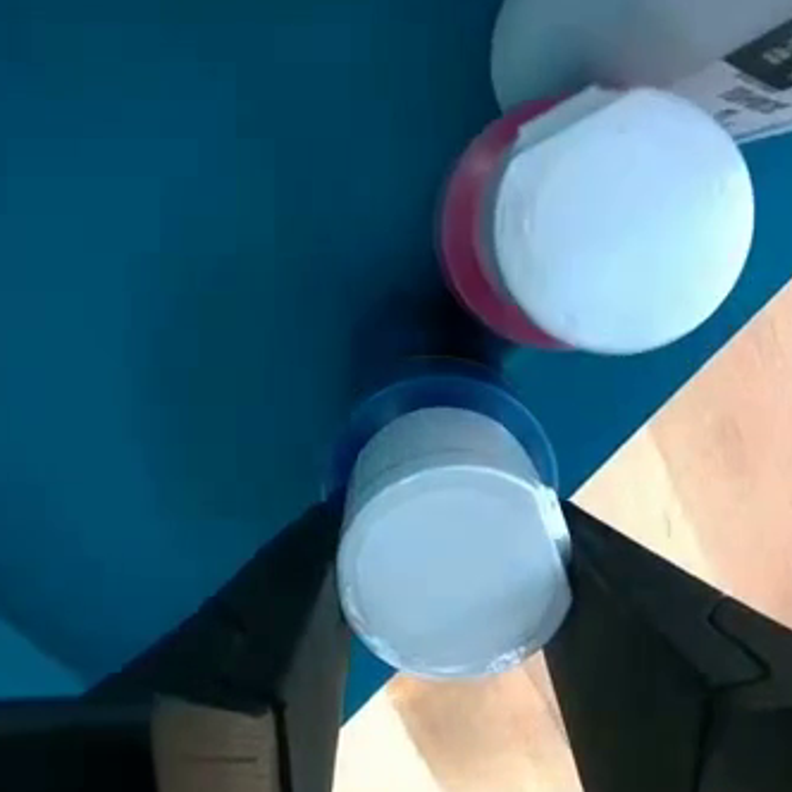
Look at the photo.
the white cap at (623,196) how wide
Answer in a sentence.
To grasp the white cap at (623,196), the gripper must open about 2.6cm.
